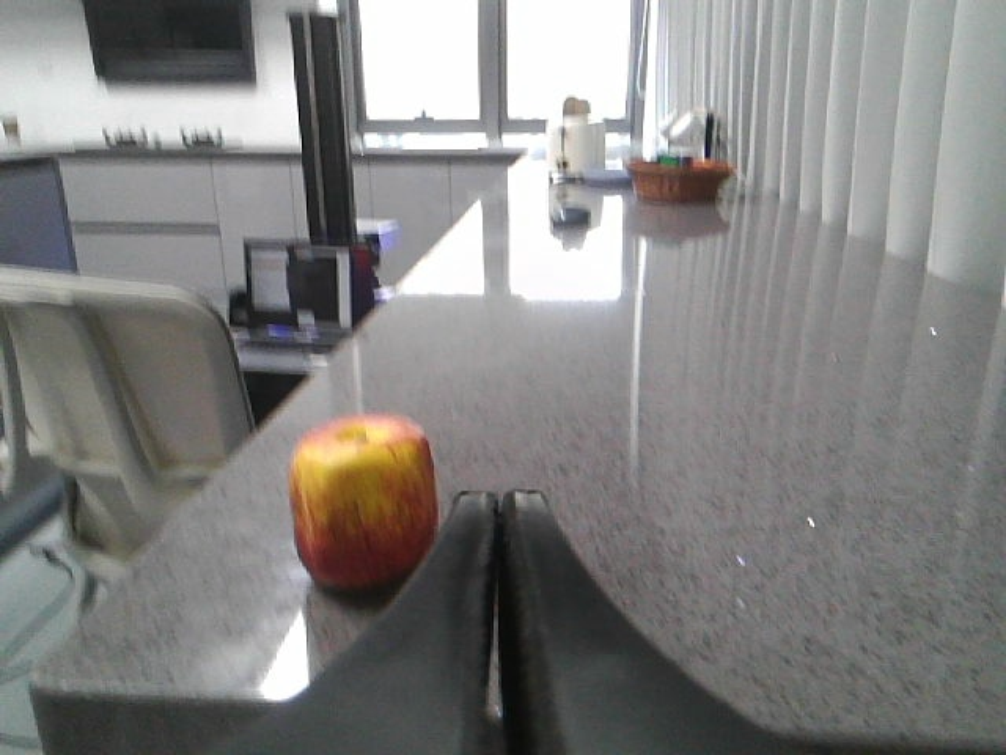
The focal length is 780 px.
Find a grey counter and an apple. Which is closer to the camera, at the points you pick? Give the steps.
Grey counter: at (739, 411), depth ≈ 55.6 cm
Apple: at (365, 499), depth ≈ 32.8 cm
Compare the depths: 32.8 < 55.6
Closer to the camera: apple
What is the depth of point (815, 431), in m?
0.520
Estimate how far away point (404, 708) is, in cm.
6.6
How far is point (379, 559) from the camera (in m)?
0.332
